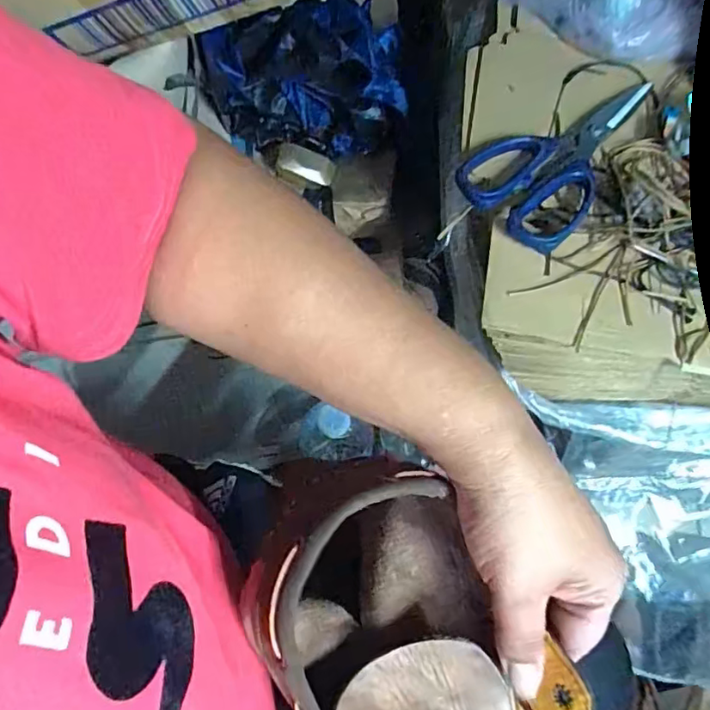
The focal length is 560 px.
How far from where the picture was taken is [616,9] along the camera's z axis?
1.304 feet

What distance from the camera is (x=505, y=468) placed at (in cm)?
23.5

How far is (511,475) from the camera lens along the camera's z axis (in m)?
0.234

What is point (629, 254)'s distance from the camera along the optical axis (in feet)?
1.179

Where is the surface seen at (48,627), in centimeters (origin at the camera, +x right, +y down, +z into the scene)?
(-7.6, 6.7, 13.9)

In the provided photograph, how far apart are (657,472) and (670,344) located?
0.103 metres

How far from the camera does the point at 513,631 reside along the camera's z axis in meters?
0.246

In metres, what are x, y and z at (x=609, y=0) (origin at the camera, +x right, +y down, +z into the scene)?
(0.180, -0.250, 0.398)

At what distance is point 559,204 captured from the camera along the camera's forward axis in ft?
1.241

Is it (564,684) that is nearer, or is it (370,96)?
(564,684)

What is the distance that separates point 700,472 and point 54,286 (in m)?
0.408

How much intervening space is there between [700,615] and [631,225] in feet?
0.885

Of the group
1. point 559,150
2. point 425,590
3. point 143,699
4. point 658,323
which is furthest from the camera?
point 559,150

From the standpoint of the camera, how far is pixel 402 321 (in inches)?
9.67

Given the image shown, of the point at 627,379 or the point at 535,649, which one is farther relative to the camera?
the point at 627,379

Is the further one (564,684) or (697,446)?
(697,446)

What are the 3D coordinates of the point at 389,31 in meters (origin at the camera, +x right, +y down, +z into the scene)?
(0.034, -0.317, 0.553)

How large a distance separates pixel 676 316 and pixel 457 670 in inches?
9.53

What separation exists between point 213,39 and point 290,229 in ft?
0.905

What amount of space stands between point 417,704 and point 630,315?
25.0 cm

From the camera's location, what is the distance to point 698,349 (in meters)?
0.337

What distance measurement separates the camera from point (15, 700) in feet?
0.430

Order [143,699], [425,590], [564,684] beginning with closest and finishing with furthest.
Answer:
[143,699] < [564,684] < [425,590]
